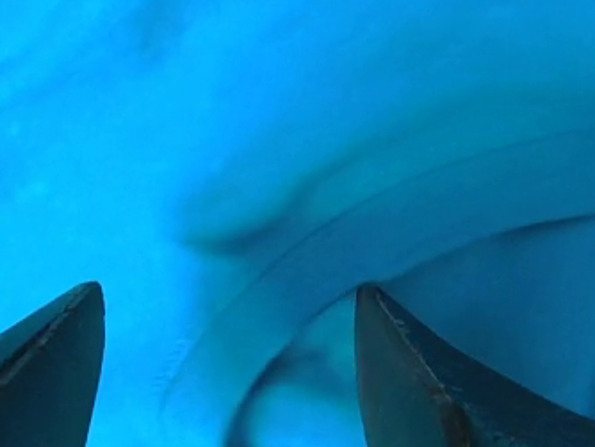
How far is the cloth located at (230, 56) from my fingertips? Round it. 5 centimeters.
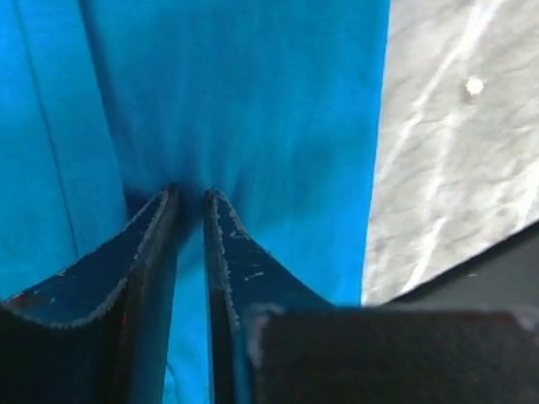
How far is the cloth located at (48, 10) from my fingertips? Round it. 6 centimeters.
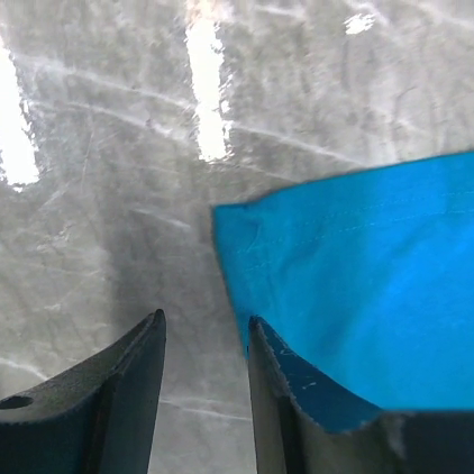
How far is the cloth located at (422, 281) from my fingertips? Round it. 9 centimeters.
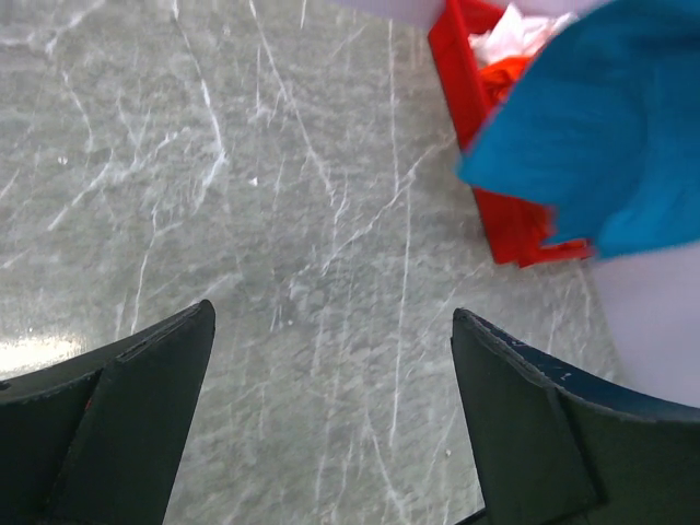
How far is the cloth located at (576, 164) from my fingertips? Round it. 34 centimeters.
